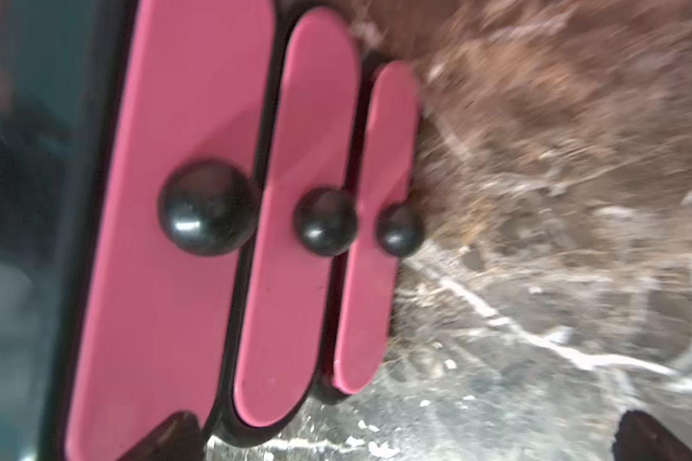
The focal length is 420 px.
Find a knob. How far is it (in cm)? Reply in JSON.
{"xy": [210, 195], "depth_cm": 13.1}
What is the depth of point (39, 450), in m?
0.115
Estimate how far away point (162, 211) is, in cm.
13.1
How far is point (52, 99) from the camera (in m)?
0.129
